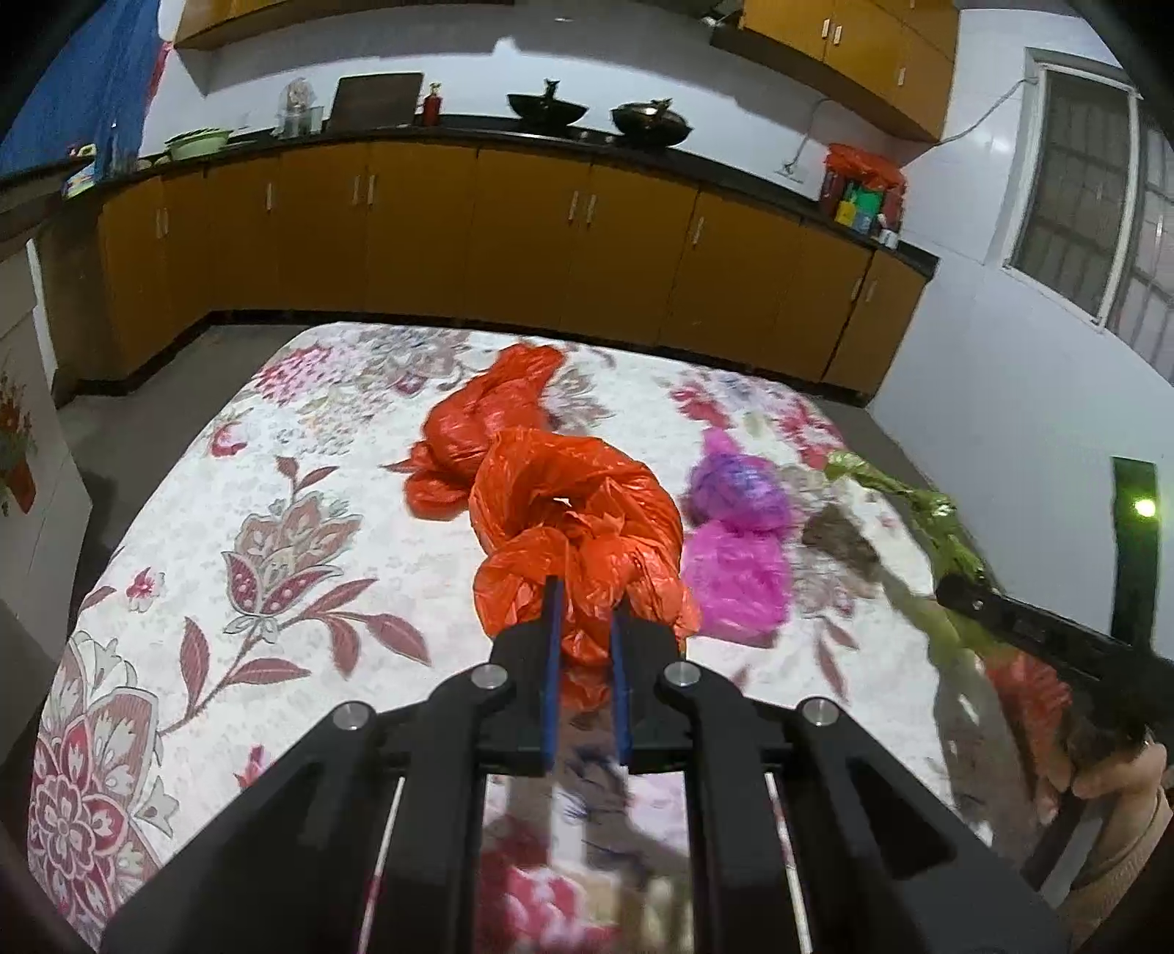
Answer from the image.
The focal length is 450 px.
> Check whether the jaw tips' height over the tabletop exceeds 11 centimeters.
No.
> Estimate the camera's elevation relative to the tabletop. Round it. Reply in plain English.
It's 17 centimeters up.
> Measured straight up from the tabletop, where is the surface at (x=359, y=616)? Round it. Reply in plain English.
It's 0 centimeters up.
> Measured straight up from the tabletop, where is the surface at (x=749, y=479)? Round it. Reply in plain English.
Its height is 4 centimeters.
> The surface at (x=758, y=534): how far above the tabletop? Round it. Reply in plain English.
It's 3 centimeters up.
